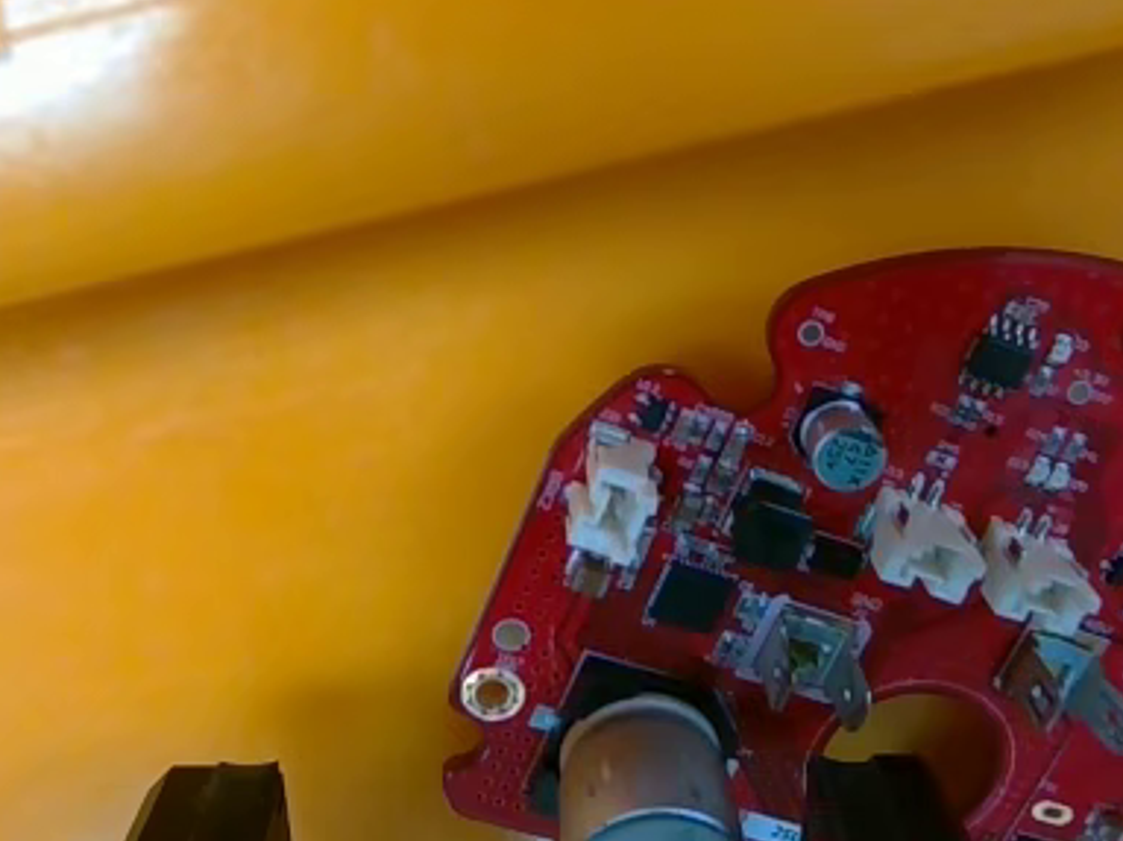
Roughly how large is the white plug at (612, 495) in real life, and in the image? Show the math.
True size ~ 1.0 cm
Opposite edges: (594, 555), (631, 437)
Size in the image = sqrt((631 - 594)**2 + (555 - 437)**2) = 124 px
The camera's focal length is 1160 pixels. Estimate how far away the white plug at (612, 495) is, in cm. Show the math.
Distance = focal length * true size / size in the image = 1160 * 1.0 / 124 = 9.4 cm
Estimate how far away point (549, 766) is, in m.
0.111
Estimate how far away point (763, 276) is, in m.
0.111
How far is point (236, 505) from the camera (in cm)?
11.1
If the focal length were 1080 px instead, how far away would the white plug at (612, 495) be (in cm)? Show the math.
Distance = focal length * true size / size in the image = 1080 * 1.0 / 124 = 8.7 cm
